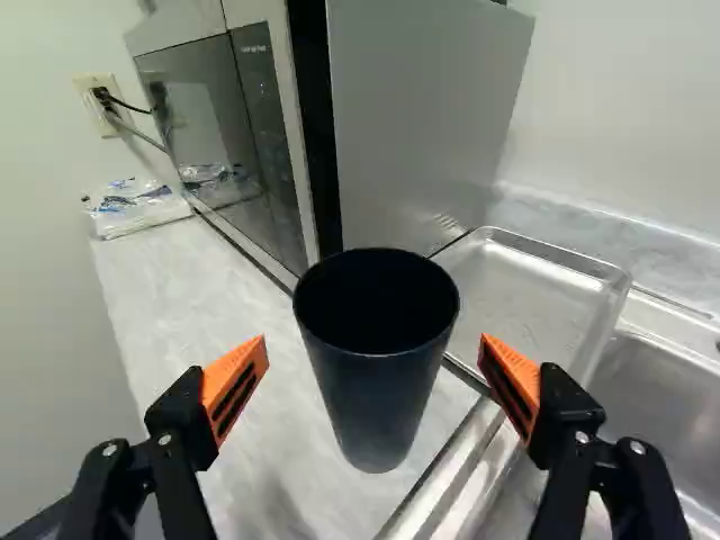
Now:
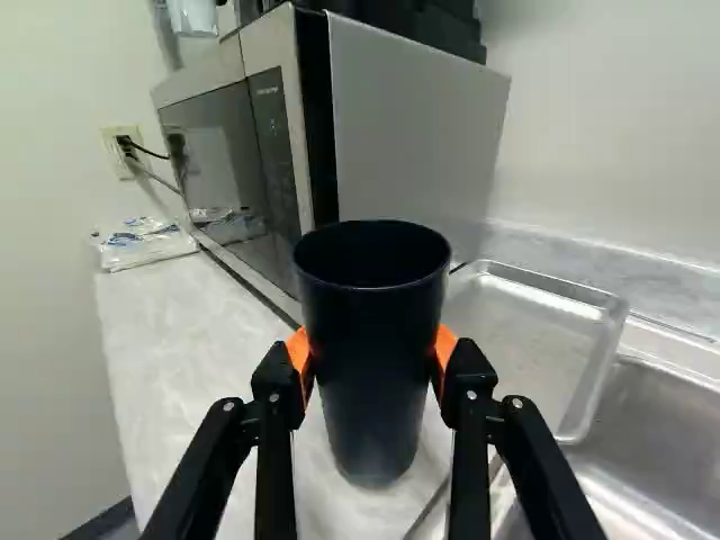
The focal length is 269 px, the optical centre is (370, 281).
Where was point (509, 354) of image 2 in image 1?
[508, 328]
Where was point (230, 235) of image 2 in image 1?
[223, 199]
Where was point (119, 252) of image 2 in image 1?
[113, 218]
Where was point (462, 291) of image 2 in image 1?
[466, 259]
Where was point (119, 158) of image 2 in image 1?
[99, 113]
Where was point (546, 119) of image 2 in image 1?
[570, 69]
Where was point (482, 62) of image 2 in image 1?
[502, 3]
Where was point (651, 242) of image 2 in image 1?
[666, 213]
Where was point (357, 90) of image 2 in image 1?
[357, 46]
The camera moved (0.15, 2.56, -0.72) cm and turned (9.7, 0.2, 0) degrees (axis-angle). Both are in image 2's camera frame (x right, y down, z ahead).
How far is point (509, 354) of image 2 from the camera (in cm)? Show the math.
Same point in image 1: (508, 328)
Lens distortion: small
With the camera's turn undone = (508, 328) rotated by (-9.7, -0.2, 0) degrees = (513, 377)
Disparity in y = 377 − 354 = 23 px
Pixels from centre = 377 − 281 = 96 px
Depth = (focal length × move down − pixels from centre × move ahead) / disparity = (269 × 2.56 − 96 × (-0.72)) / 23 = (688.64 − (-69.12)) / 23 = 757.76 / 23 = 32.9 cm
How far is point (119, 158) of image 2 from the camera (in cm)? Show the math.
Same point in image 1: (99, 113)
Lens distortion: too large to triangulate
Depth by eye ≈ 58.7 cm
